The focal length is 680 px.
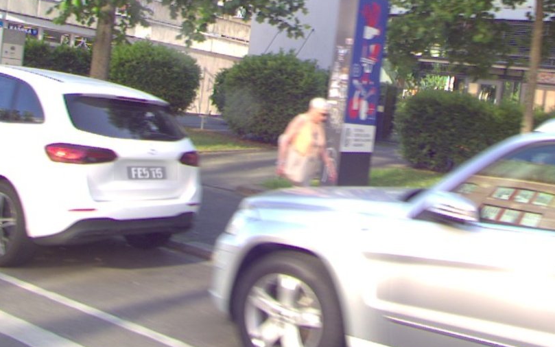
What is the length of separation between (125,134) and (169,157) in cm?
49

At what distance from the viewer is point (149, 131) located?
228 inches

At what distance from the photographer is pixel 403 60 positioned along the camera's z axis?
12215mm

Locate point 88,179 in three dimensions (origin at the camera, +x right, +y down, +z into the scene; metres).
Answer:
(-1.45, 0.03, 5.33)

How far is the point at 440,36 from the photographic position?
12.3m

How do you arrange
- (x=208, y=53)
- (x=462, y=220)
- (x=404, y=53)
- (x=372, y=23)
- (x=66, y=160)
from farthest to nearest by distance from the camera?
1. (x=208, y=53)
2. (x=404, y=53)
3. (x=372, y=23)
4. (x=66, y=160)
5. (x=462, y=220)

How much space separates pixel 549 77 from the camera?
18.6 metres

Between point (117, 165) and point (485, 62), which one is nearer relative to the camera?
point (117, 165)

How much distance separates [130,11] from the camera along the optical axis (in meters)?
13.6

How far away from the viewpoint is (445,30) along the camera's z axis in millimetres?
12459

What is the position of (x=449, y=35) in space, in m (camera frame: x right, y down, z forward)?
(3.25, -2.50, 12.43)

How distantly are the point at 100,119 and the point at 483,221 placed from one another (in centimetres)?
334

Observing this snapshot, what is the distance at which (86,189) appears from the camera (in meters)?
5.31

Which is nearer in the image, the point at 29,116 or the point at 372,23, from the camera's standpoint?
the point at 29,116

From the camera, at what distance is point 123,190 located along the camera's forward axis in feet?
18.4

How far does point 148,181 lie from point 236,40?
2932 centimetres

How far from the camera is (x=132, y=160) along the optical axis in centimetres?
565

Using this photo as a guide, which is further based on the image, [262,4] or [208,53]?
[208,53]

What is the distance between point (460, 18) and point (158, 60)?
8621 millimetres

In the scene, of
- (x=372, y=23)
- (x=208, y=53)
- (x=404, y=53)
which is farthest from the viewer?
(x=208, y=53)

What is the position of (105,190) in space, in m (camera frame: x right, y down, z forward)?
(-1.35, 0.12, 5.50)

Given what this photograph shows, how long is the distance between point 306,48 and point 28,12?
10.4 m

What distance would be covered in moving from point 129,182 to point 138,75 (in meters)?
12.7
